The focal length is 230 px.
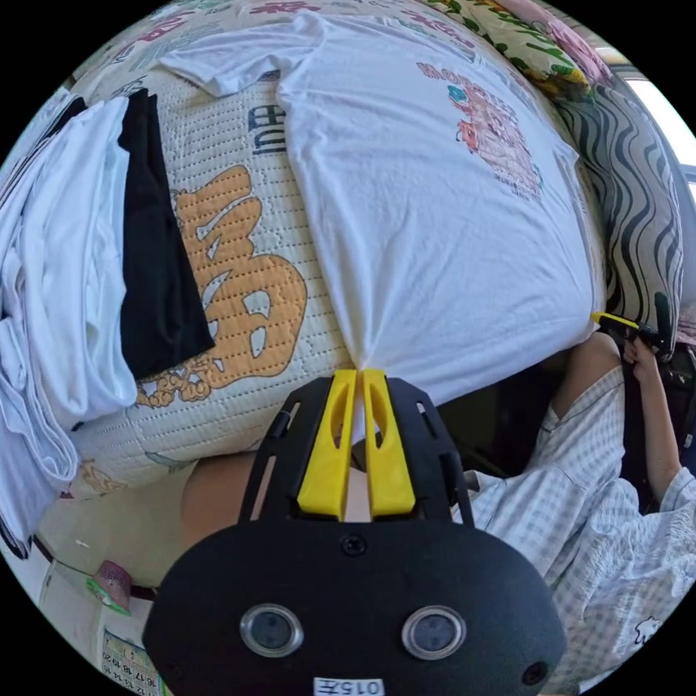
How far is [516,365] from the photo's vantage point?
0.238 meters

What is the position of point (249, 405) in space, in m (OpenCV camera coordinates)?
(-0.065, 0.037, 0.139)

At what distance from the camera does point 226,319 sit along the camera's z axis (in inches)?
5.31

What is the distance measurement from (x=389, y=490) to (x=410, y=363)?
0.409ft

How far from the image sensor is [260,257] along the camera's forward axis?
13.8cm

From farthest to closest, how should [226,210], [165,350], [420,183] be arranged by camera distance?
[420,183], [226,210], [165,350]

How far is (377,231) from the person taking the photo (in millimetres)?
156

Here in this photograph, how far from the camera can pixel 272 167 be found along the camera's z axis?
5.13 inches

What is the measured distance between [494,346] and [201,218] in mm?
277

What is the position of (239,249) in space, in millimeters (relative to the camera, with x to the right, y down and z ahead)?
(-71, -65, 134)

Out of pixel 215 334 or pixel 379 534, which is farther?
pixel 215 334

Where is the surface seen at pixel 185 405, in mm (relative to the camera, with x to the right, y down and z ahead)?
(-107, 35, 126)

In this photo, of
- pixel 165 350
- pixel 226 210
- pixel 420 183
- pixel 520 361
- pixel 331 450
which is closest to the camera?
pixel 331 450

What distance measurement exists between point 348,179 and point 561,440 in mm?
428

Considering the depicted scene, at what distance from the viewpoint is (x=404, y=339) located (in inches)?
6.67

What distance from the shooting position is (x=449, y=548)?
0.038m

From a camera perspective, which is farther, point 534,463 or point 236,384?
point 534,463

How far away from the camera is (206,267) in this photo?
0.131m

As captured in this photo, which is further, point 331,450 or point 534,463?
point 534,463

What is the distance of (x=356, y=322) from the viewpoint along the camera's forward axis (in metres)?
0.158

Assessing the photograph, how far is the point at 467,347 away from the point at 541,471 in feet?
0.724

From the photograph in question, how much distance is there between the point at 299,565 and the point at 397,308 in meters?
0.158

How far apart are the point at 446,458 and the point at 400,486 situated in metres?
0.021
